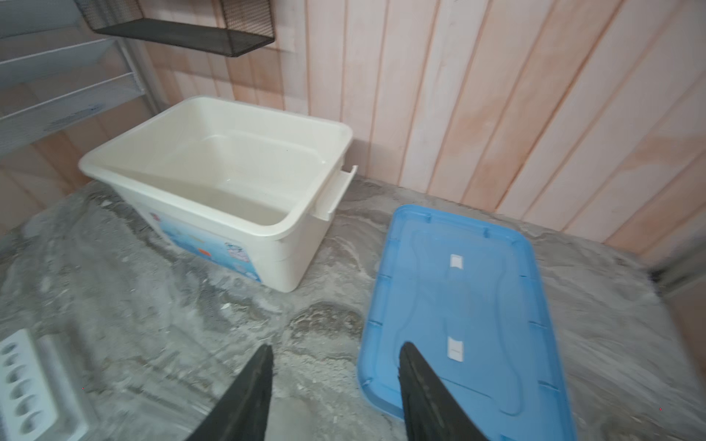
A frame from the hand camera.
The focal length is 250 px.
(1) Now determine: the surface at (164,72) or the surface at (565,212), which is farther from the camera?
Solution: Farther: the surface at (164,72)
(2) Between the surface at (164,72) and the surface at (52,106), how far is it?
Solution: Roughly 25.8 centimeters.
(3) camera to the surface at (52,106) distance pls
Solution: The camera is 45.8 centimeters from the surface at (52,106).
(4) Find the depth of the surface at (544,304).
Solution: Roughly 36.1 centimeters from the viewpoint.
(5) What's the distance from my viewpoint to the surface at (301,281)?
Solution: Its depth is about 40.5 centimeters.
